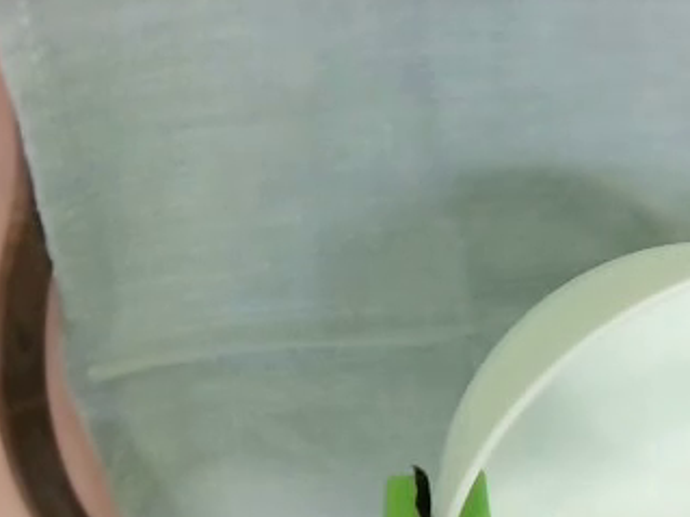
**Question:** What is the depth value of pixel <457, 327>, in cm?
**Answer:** About 21.1 centimeters.

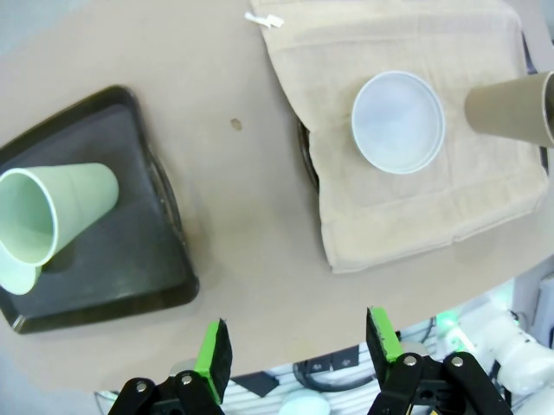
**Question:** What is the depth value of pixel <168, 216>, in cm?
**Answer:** About 37.7 centimeters.

